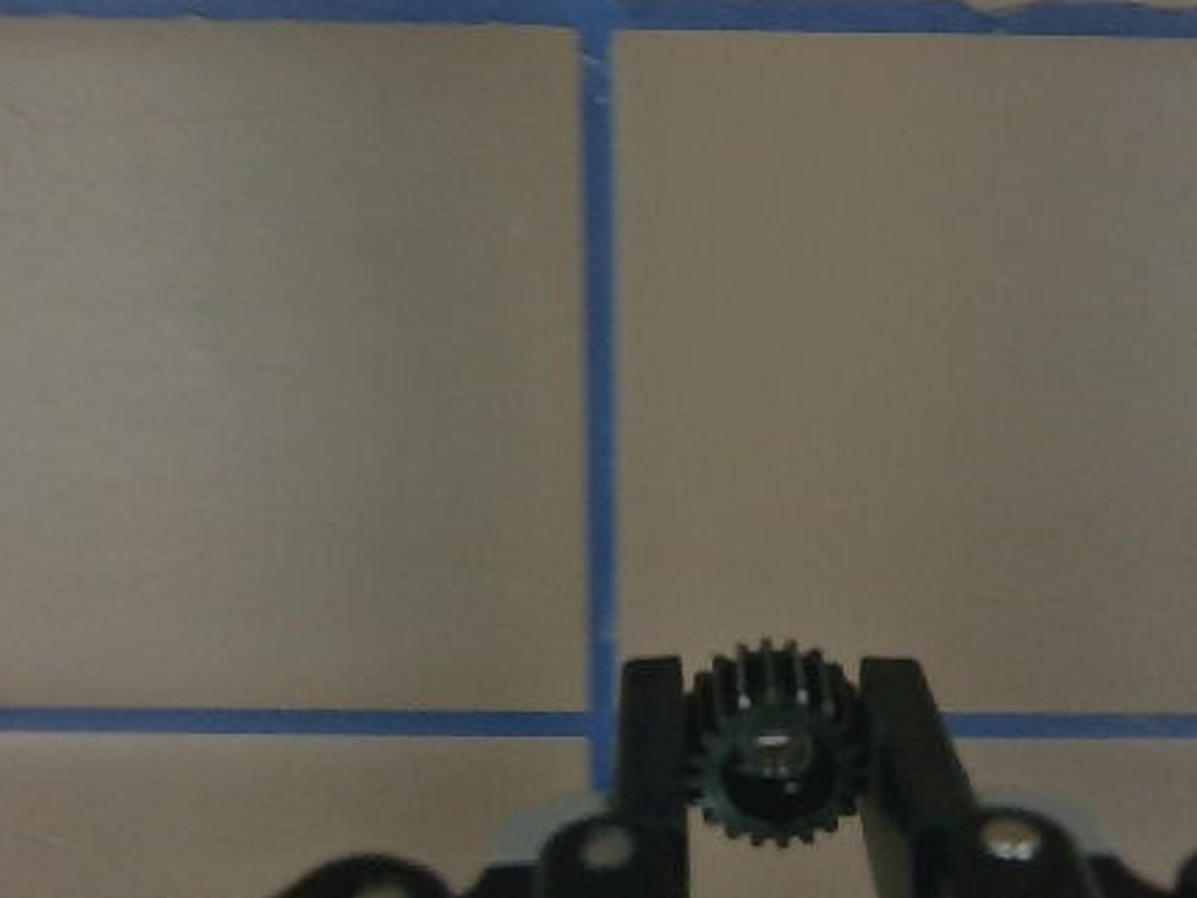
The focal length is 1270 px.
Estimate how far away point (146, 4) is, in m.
0.363
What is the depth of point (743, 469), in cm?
41.0
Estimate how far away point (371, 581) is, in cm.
42.0
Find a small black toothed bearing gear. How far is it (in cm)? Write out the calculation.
Location: (776, 746)
Endpoints: (776, 650), (776, 841)
Size in pixels = 841 − 650 = 191 px
Actual size ≈ 2.1 cm
Distance from the camera = focal length × actual size ÷ size in pixels = 1270 × 2.1 ÷ 191 = 14.0 cm
